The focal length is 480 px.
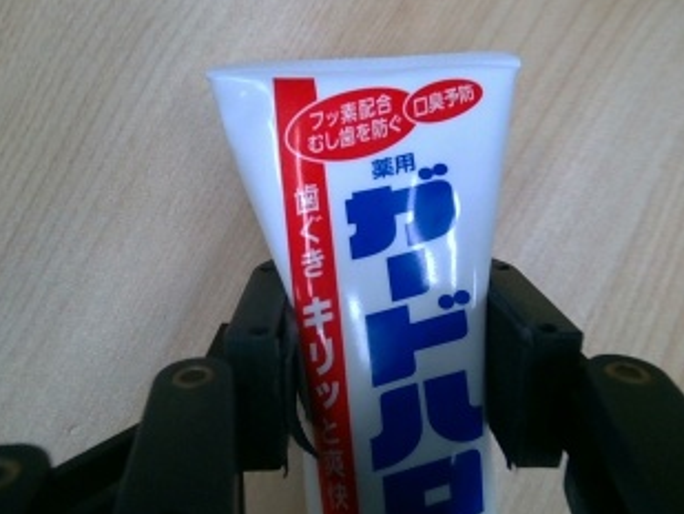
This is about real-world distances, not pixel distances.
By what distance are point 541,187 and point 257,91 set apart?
8.3 centimetres

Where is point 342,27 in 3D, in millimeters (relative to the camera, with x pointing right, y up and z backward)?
(0, 56, -118)

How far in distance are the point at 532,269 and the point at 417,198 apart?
2.49 inches

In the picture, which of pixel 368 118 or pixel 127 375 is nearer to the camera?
pixel 368 118

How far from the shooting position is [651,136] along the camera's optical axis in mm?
127

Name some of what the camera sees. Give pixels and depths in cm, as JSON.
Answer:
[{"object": "toothpaste tube", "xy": [386, 249], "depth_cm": 7.5}]

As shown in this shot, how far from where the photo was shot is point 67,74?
0.110 m

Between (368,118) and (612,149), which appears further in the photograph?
(612,149)

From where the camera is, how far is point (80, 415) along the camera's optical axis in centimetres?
11.2

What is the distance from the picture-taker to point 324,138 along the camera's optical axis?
0.071 meters

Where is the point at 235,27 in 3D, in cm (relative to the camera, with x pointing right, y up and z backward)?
(-2.5, 5.5, -11.5)

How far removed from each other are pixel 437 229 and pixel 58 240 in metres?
0.088

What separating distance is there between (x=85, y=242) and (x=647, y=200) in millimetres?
142

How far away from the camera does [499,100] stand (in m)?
0.073

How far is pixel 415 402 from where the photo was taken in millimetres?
78

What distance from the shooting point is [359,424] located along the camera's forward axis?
7.8 cm

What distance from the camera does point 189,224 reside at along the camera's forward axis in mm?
114
